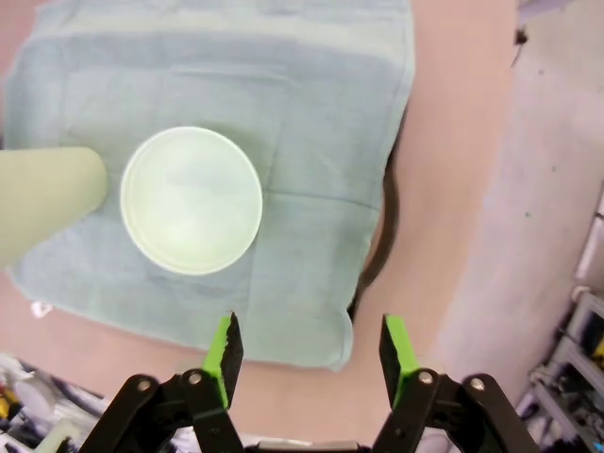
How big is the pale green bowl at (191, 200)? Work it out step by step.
Actual size ≈ 11.5 cm
Edge pixels: (191, 126), (191, 275)
Size in pixels = 275 − 126 = 149 px
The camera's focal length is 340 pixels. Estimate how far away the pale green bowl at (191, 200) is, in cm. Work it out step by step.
Distance = focal length × actual size ÷ size in pixels = 340 × 11.5 ÷ 149 = 26.2 cm
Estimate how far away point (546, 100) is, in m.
1.070
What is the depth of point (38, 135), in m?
0.277
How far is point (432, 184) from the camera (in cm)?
30.0
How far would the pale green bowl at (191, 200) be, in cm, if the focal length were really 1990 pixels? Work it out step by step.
Distance = focal length × actual size ÷ size in pixels = 1990 × 11.5 ÷ 149 = 153.6 cm
